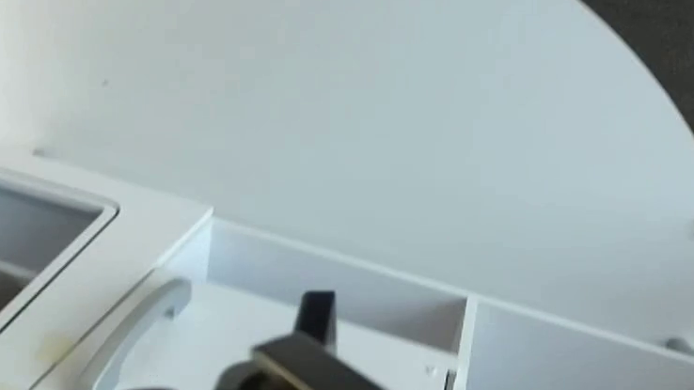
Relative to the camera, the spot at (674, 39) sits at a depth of 1312 mm.
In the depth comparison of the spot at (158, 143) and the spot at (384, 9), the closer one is the spot at (384, 9).
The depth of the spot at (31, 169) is 646 mm.
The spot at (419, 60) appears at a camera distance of 630 mm.
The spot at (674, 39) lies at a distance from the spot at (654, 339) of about 838 mm.
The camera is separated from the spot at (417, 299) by 698 mm.
